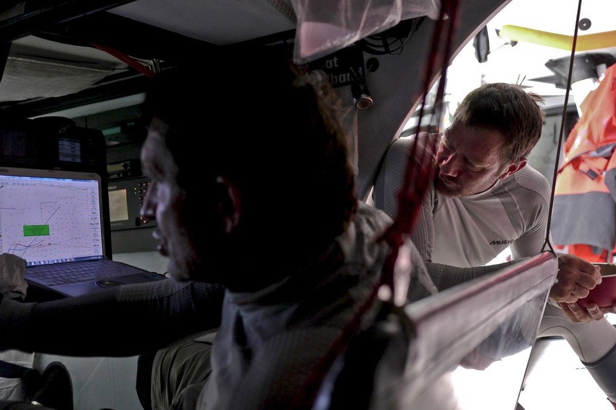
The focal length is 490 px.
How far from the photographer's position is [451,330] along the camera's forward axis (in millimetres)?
417

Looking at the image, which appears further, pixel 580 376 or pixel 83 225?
pixel 580 376

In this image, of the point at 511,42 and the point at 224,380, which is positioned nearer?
the point at 224,380

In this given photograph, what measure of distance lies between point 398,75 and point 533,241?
73 cm

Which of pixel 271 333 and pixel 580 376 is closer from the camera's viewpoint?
pixel 271 333

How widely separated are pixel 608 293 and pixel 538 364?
0.73m

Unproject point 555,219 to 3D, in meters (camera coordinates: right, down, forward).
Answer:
(1.31, 0.07, 2.58)

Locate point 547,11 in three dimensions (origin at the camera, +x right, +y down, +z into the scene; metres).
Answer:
(1.21, -0.98, 2.47)

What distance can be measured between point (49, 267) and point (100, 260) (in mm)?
211

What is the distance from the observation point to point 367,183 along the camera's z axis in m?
1.61

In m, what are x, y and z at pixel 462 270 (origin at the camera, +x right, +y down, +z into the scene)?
(0.36, 0.15, 1.15)

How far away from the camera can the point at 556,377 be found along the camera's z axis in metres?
1.93

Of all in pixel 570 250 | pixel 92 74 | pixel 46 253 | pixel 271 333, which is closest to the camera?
pixel 271 333

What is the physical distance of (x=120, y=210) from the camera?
2158 millimetres

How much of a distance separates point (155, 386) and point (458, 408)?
0.99m

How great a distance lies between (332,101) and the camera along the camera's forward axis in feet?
2.26

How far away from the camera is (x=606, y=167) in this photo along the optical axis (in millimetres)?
2367

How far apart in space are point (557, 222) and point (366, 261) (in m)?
2.32

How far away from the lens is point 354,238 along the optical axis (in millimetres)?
654

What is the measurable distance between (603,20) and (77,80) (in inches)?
98.0

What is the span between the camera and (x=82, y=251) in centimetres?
159

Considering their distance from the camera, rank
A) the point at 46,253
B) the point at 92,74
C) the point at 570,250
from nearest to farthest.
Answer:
the point at 46,253, the point at 92,74, the point at 570,250

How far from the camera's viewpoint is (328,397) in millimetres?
336
